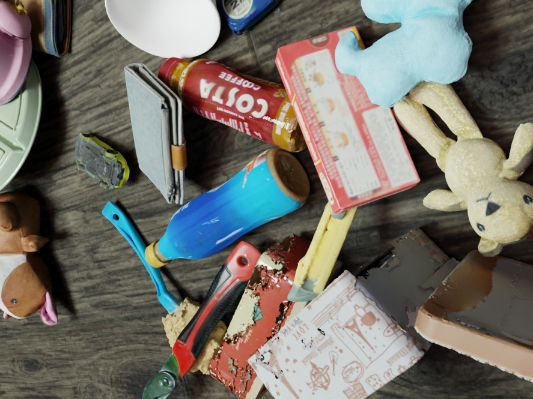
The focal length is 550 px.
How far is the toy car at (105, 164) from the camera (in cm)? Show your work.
Edges: (76, 142), (126, 181)
Real size ≈ 8.2 cm
Size in the image = √((126 - 76)² + (181 - 142)²) = 63 px
Distance = focal length · real size / size in the image = 550 · 8.2 / 63 = 71.6 cm
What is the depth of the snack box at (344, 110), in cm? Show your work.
Edges: (315, 37), (378, 199)
Real size ≈ 15.2 cm
Size in the image = √((378 - 315)² + (199 - 37)²) = 174 px
Distance = focal length · real size / size in the image = 550 · 15.2 / 174 = 48.0 cm
